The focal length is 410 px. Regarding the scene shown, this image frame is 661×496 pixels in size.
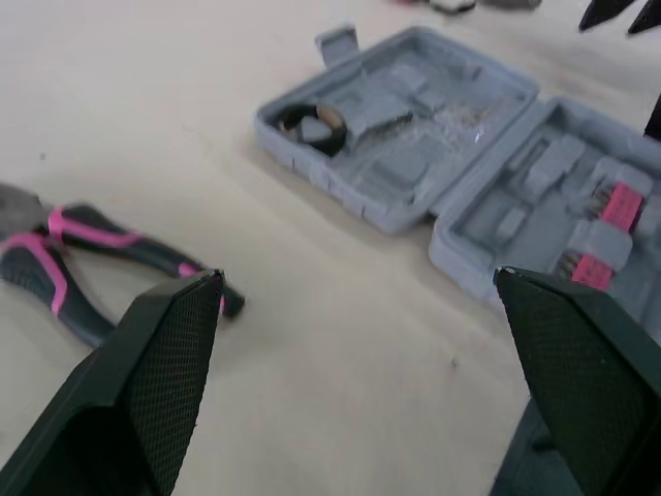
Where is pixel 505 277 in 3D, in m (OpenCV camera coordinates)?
(0.042, 0.007, 0.096)

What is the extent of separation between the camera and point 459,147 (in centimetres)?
27.2

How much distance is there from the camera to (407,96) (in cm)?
29.5

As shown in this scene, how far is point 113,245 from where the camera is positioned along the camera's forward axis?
0.640 ft

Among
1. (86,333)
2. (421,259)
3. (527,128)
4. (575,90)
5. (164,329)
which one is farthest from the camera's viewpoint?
(575,90)

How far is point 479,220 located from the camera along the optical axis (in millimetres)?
227

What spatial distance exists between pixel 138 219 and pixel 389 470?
0.567 ft

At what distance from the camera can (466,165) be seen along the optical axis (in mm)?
246

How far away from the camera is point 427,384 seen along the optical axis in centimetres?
18.0

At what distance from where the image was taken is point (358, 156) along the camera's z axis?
254mm

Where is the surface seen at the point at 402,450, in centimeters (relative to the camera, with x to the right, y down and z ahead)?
(3.0, 8.1, 16.3)

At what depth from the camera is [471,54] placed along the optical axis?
32.8cm

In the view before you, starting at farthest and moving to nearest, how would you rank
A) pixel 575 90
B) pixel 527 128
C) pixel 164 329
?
pixel 575 90, pixel 527 128, pixel 164 329

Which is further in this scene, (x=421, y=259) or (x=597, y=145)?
(x=597, y=145)

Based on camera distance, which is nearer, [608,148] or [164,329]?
[164,329]

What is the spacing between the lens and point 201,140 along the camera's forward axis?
0.865ft

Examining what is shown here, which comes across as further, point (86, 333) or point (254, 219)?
point (254, 219)

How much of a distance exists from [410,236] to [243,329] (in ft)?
0.341

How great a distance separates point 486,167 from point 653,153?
0.134 meters

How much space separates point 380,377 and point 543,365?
4.18 inches

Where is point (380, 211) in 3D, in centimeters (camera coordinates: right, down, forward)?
(2.8, -1.9, 21.3)

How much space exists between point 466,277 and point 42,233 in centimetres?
20.7

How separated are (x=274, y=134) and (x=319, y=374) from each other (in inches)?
5.46
